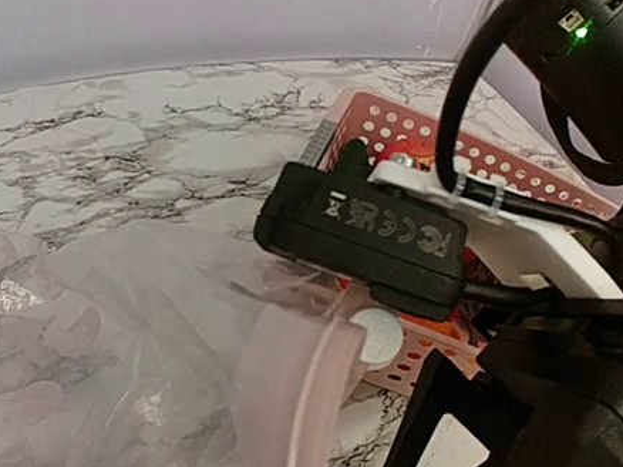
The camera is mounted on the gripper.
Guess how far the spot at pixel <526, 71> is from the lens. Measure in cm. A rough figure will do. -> 62
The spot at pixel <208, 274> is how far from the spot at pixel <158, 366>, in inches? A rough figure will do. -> 3
